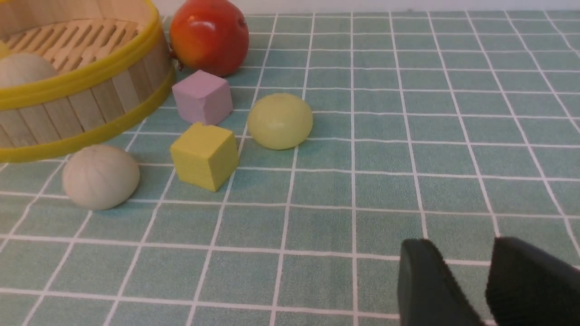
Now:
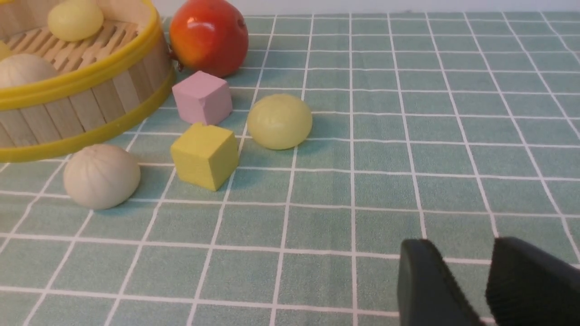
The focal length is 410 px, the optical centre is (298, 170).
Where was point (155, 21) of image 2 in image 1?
[155, 20]
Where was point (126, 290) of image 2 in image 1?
[125, 292]
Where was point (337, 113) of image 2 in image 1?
[338, 113]
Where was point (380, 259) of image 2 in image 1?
[381, 260]
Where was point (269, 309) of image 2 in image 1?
[269, 312]
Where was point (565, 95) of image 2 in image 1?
[568, 95]
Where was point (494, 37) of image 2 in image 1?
[497, 36]
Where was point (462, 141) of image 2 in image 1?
[464, 141]
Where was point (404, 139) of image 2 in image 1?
[405, 139]
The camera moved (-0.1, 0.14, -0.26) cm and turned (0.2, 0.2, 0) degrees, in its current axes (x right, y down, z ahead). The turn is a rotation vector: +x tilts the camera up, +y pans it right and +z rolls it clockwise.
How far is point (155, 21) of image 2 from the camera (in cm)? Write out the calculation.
Match in image 1: (155, 20)
Lens distortion: small
Without the rotation = (155, 20) rotated by (-0.2, -0.2, 0) degrees = (154, 21)
Disparity in x = 154 − 155 = -1 px, too small to triangulate
Depth by eye ≈ 38.8 cm
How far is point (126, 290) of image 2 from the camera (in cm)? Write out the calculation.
Match in image 1: (125, 292)
Lens distortion: small
Without the rotation = (125, 292) rotated by (-0.2, -0.2, 0) degrees = (123, 294)
Disparity in y = 294 − 290 = 4 px, too small to triangulate
Depth by eye ≈ 25.9 cm
